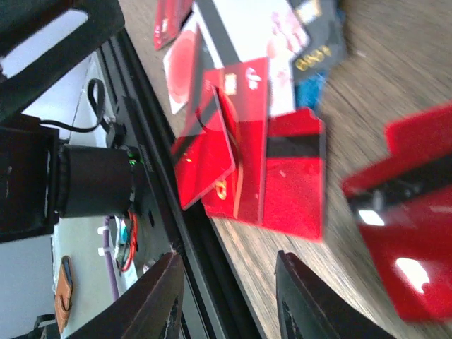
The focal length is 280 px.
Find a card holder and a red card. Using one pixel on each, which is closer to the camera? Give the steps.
Card holder: at (65, 287), depth ≈ 45.3 cm
Red card: at (237, 195), depth ≈ 15.7 cm
Comparison: 15.7 < 45.3
Closer: red card
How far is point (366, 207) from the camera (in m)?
0.104
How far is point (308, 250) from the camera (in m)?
0.124
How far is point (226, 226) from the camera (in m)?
0.169
